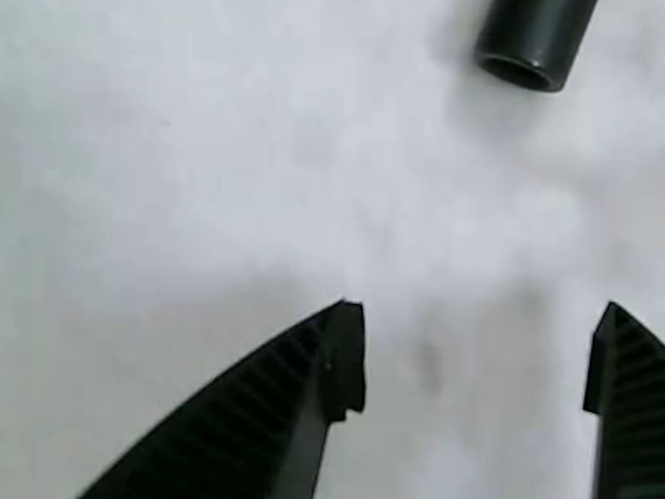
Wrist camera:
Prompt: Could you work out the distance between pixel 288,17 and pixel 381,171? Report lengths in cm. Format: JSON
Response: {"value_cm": 3.9}

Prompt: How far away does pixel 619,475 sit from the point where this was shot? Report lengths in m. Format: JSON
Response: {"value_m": 0.086}

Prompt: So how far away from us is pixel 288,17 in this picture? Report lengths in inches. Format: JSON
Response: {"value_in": 6.1}

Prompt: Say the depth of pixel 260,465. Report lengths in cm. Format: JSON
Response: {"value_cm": 9.5}

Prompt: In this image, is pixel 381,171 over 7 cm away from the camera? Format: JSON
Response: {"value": true}

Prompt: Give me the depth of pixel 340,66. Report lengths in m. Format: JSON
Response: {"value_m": 0.151}

